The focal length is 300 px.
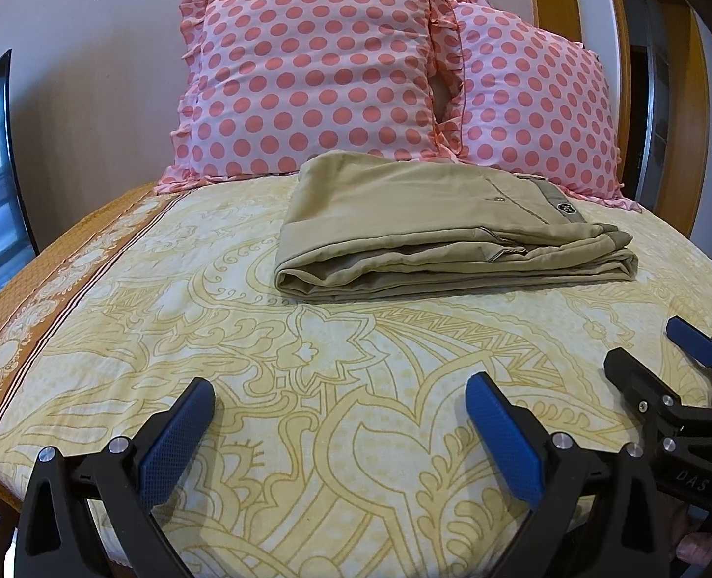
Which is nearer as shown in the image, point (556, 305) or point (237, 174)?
point (556, 305)

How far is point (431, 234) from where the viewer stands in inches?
6.31

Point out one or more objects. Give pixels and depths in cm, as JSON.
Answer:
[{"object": "yellow patterned sheet", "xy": [293, 367], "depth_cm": 12.3}]

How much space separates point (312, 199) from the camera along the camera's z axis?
9.54 inches

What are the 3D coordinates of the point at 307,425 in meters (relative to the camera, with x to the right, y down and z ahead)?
(-0.017, 0.050, 0.101)

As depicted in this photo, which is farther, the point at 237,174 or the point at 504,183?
the point at 237,174

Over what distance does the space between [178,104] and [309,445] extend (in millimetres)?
662

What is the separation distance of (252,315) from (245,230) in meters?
0.116

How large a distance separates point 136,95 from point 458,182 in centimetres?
66.4

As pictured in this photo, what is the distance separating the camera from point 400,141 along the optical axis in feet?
1.379

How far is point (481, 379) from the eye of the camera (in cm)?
10.0

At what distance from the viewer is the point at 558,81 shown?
358 mm

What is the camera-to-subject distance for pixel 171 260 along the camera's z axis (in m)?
0.205

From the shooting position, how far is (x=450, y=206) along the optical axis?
23.6cm

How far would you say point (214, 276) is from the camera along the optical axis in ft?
0.597

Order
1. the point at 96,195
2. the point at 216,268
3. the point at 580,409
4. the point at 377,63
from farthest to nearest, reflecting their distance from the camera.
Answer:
the point at 96,195 > the point at 377,63 > the point at 216,268 > the point at 580,409

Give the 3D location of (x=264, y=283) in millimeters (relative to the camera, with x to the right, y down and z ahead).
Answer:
(-54, -3, 175)

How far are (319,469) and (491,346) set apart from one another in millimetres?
95
